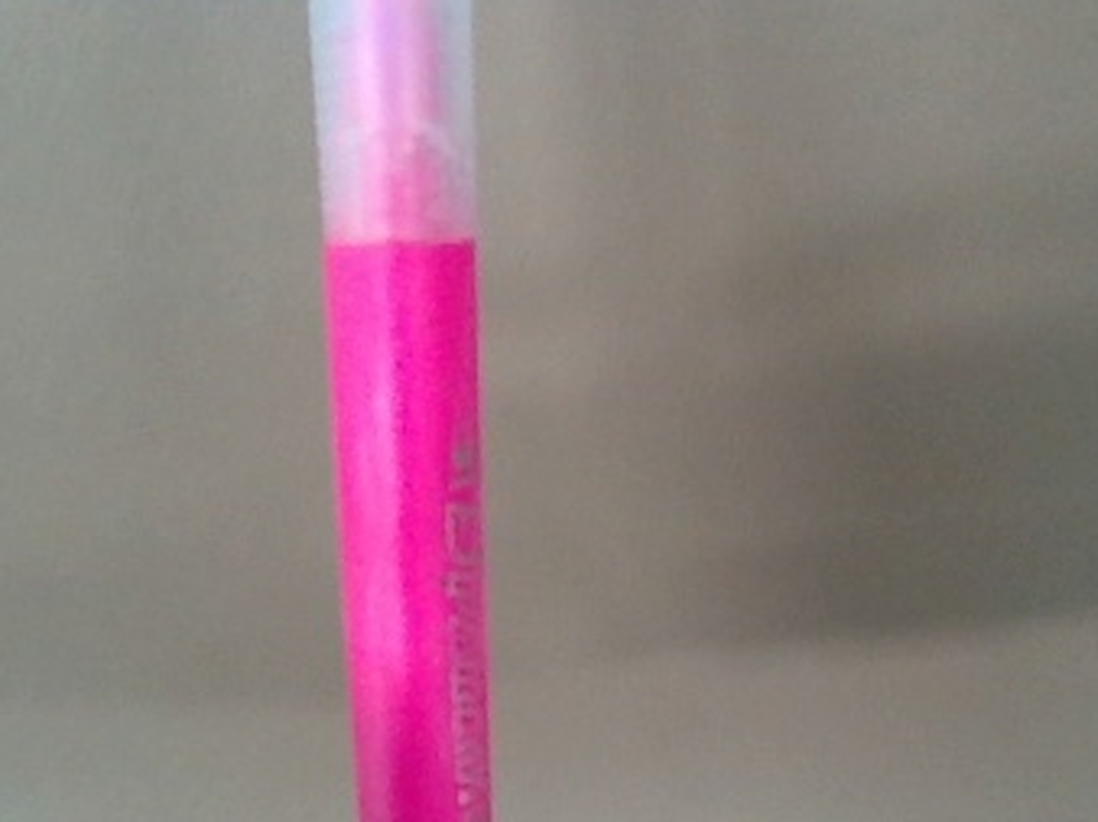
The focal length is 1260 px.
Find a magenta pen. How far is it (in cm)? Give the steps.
Position in the image: (414, 631)
Edge pixels: (335, 453), (478, 445)
Apparent size = √((478 - 335)² + (453 - 445)²) = 143 px
True size ≈ 1.5 cm
Depth = focal length · true size / apparent size = 1260 · 1.5 / 143 = 13.2 cm
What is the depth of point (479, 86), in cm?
18.5
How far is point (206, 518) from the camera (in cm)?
24.1
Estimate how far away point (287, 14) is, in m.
0.184
